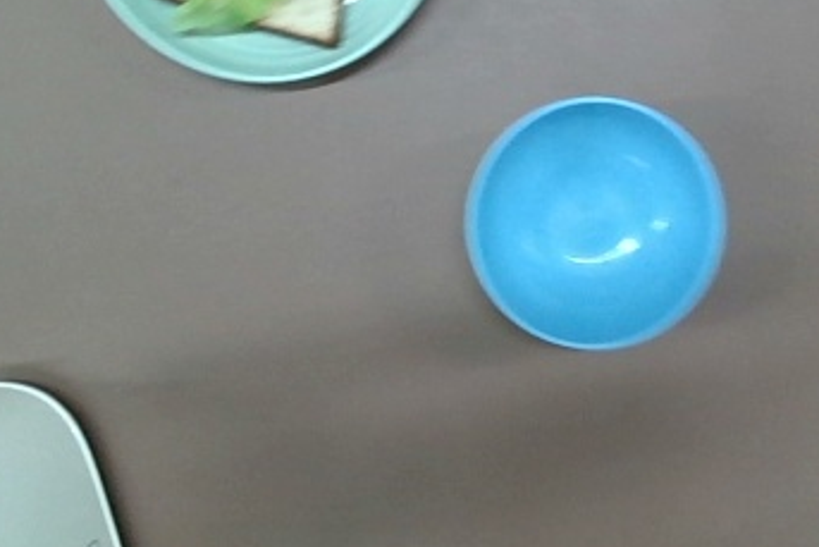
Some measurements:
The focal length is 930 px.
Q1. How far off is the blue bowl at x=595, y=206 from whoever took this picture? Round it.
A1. 53 cm

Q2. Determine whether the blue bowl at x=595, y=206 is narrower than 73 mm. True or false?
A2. false

